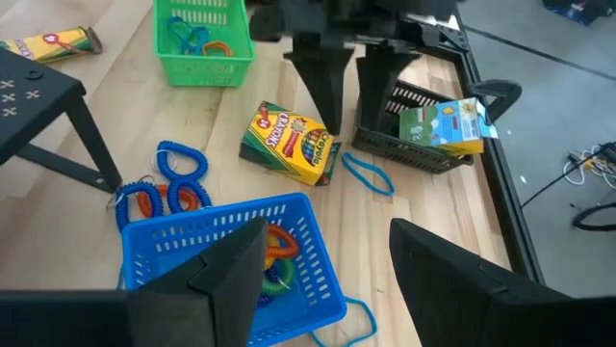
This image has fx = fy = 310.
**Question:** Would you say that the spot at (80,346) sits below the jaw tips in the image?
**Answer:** Yes.

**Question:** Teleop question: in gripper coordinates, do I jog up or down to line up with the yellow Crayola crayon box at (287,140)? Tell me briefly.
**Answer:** Move the gripper down.

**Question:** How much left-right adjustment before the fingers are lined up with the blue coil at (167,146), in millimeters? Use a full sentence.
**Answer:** To line the gripper up with the blue coil at (167,146), it needs to move 158 millimeters left.

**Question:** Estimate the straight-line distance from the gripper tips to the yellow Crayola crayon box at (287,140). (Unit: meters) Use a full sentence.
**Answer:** The gap from the gripper tips to the yellow Crayola crayon box at (287,140) is around 0.256 meters.

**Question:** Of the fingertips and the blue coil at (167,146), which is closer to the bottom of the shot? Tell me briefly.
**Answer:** The fingertips are closer to the bottom edge than the blue coil at (167,146).

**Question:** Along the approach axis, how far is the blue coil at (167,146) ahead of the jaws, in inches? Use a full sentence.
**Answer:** The blue coil at (167,146) lies ahead of the gripper tips, along the gripper axis, by 8.9 inches.

